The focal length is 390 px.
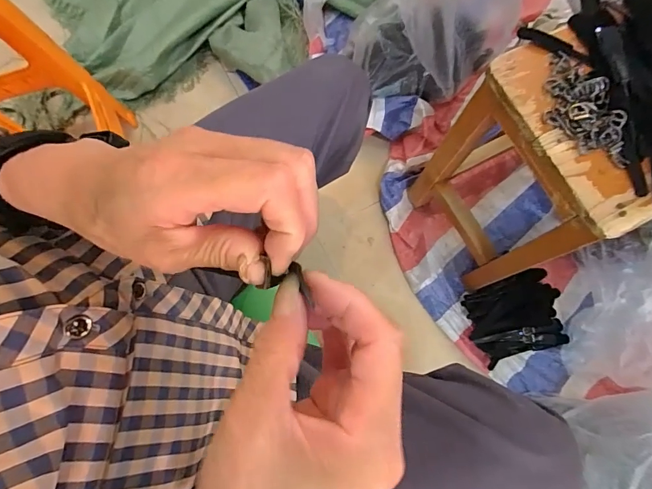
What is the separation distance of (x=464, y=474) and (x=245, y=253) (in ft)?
0.876

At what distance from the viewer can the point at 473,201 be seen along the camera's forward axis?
2.647 ft

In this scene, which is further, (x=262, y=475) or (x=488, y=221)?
(x=488, y=221)

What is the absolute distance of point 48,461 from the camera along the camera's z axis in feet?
0.545

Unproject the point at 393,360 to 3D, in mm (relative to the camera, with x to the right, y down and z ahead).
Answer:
(25, 43, 143)

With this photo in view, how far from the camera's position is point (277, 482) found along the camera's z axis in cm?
13.5

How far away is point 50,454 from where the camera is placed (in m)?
0.169

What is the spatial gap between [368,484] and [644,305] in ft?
2.157

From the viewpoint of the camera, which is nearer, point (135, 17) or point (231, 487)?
point (231, 487)

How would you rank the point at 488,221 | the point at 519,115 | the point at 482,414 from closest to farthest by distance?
the point at 482,414
the point at 519,115
the point at 488,221

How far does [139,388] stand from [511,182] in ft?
2.513

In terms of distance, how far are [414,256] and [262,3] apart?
0.611 meters

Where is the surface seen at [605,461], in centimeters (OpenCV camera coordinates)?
(38.9, 30.3, 54.2)

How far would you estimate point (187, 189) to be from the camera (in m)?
0.148

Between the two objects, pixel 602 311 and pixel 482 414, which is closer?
pixel 482 414

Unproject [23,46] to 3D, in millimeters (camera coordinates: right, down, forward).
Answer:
(-437, -286, 558)

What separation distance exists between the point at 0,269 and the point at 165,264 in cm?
9.2

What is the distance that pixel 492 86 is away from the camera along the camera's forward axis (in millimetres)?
423

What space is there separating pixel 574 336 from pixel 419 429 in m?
0.532

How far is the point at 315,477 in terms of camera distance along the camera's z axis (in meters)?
0.134

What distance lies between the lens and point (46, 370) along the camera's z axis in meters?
0.183

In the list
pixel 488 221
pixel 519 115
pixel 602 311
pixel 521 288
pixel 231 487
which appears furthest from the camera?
pixel 488 221

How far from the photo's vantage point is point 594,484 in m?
0.554
